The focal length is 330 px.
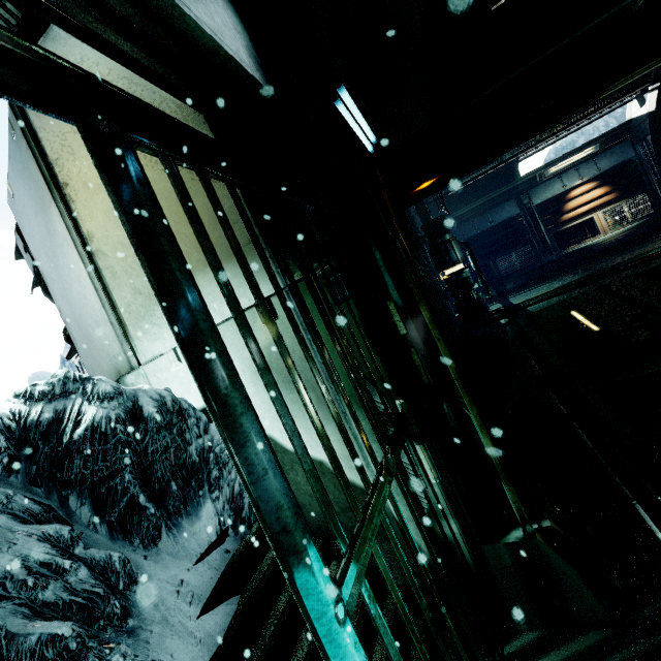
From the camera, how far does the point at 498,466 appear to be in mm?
2080

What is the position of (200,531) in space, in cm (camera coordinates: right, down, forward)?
(-86, 134, 220)

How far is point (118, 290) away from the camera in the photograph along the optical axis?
2836mm

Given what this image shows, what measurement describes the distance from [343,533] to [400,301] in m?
1.38

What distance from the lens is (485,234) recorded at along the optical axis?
13.0 meters

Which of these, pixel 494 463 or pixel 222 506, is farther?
pixel 222 506

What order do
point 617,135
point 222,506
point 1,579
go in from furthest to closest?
point 617,135, point 222,506, point 1,579

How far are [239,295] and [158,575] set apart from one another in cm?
174

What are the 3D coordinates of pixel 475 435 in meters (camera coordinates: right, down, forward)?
(0.92, 0.67, 2.10)

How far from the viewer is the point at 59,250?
11.0ft

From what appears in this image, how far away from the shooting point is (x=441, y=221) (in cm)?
888

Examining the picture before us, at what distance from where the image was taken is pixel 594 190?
11.6 meters

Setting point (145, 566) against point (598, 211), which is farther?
point (598, 211)

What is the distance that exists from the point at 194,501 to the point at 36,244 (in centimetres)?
365

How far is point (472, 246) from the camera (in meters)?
13.3

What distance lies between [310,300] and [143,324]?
1.57 meters

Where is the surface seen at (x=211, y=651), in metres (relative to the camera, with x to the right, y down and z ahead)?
(-0.61, 1.65, 1.70)

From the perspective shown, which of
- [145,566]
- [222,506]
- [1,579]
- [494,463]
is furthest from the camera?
[222,506]

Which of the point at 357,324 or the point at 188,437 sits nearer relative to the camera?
the point at 357,324

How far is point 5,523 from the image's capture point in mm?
1408

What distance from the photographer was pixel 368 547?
3.78 ft

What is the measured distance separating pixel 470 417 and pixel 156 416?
202 cm

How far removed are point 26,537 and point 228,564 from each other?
1.16m
